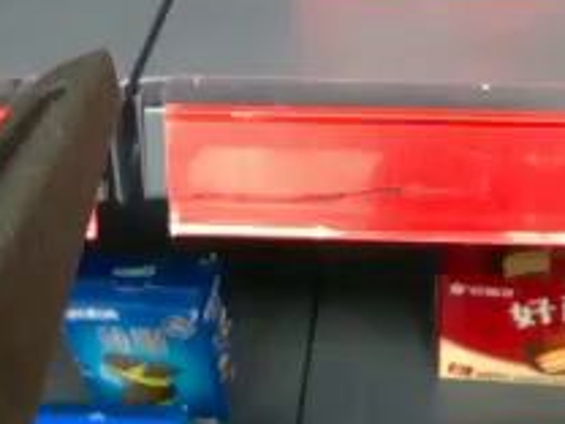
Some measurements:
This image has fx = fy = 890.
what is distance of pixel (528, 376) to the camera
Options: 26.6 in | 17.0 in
26.6 in

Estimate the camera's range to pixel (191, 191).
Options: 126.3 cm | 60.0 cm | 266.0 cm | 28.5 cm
28.5 cm

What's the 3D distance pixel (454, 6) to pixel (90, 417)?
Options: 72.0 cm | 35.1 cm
35.1 cm

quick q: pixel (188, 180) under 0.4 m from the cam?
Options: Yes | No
Yes

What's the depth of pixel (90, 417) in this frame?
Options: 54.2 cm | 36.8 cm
54.2 cm

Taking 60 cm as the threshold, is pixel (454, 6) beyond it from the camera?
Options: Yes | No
No

